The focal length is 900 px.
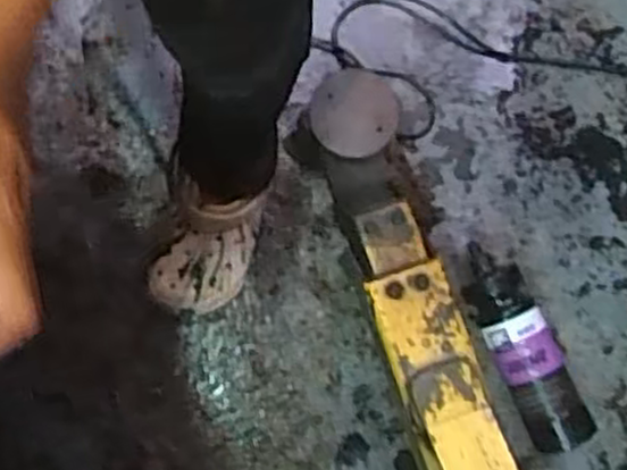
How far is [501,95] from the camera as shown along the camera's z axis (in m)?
1.269

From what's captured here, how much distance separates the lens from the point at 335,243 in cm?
121.4

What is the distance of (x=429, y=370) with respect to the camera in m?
1.075

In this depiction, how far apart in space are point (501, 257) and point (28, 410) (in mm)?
646

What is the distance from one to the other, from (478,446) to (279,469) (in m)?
0.278

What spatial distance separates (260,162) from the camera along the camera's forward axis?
3.743 ft

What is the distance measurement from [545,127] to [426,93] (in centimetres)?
18.3

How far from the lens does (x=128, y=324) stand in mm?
1158

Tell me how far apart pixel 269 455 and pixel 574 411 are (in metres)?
0.387

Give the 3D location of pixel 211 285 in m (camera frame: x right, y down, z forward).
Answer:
(-0.130, 0.065, 1.154)

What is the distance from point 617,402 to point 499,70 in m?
0.473

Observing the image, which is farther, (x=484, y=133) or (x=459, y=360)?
(x=484, y=133)

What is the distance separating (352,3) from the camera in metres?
1.260

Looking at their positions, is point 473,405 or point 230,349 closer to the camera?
point 473,405

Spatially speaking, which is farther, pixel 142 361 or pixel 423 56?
pixel 423 56

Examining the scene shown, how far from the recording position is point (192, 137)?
3.663 feet

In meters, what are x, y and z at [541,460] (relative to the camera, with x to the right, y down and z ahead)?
(0.293, 0.290, 1.197)

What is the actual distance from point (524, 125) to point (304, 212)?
0.337 meters

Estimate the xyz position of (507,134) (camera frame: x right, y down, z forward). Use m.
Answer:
(0.270, -0.141, 1.264)

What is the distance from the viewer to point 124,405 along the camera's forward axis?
113.4 centimetres

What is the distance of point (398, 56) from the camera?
124.5 centimetres
